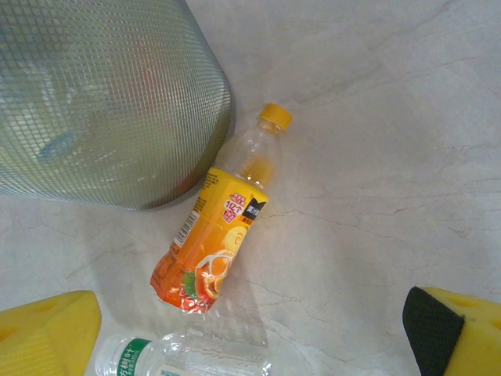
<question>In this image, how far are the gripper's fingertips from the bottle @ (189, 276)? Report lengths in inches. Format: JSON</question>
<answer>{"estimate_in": 7.2}</answer>
